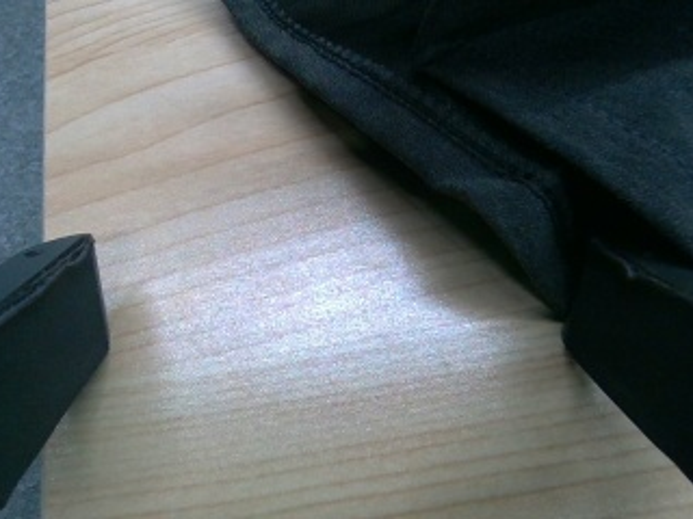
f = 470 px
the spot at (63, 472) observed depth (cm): 8.6
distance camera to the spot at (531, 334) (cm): 10.5
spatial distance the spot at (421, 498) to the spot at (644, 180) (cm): 6.8
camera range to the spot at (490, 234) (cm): 11.3
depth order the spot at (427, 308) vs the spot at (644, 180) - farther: spot at (427, 308)
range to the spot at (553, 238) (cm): 8.5
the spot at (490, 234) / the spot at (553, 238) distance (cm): 2.8
